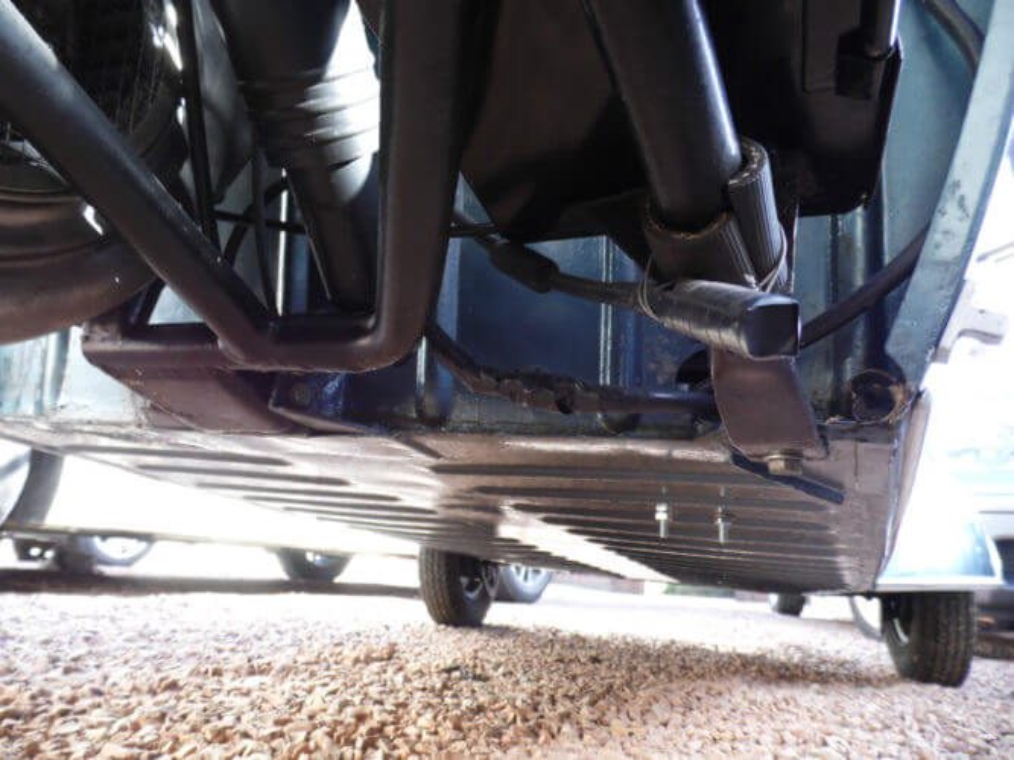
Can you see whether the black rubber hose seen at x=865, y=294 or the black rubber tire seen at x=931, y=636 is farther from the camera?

the black rubber tire

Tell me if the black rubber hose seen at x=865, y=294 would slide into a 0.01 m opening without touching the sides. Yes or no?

no

